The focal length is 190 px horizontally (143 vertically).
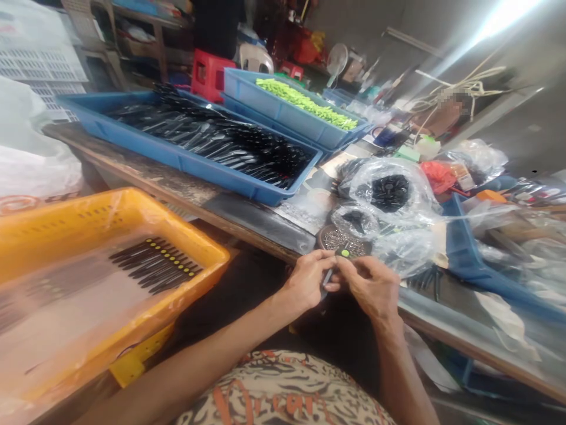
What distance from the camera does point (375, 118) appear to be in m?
0.965

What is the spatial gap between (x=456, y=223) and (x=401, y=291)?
35.3 cm

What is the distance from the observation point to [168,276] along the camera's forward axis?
0.566 m

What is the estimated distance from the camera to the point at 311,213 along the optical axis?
0.416 metres

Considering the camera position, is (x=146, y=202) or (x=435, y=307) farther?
(x=146, y=202)

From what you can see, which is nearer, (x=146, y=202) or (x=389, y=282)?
(x=389, y=282)

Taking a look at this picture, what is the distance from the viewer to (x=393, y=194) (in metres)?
0.478

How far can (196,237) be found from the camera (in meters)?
0.450

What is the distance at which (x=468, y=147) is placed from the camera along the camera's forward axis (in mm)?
812

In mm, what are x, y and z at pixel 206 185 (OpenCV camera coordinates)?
(-149, -71, 380)

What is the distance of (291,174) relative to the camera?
18.31 inches

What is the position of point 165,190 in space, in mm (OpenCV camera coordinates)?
(-208, -52, 348)

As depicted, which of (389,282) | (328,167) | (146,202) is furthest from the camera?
(328,167)

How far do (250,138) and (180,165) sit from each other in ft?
0.571

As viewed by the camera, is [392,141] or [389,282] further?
[392,141]

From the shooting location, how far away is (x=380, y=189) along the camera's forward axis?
1.612ft

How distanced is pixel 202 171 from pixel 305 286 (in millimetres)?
311

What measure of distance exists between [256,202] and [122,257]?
1.597ft

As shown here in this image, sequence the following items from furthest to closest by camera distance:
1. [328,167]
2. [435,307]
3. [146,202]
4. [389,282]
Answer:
[328,167] > [146,202] > [435,307] > [389,282]

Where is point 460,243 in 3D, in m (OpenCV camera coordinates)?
(0.441, 0.101, 0.428)

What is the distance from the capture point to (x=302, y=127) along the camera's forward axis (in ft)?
1.722

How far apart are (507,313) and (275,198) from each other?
0.568m

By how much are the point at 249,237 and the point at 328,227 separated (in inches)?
6.32
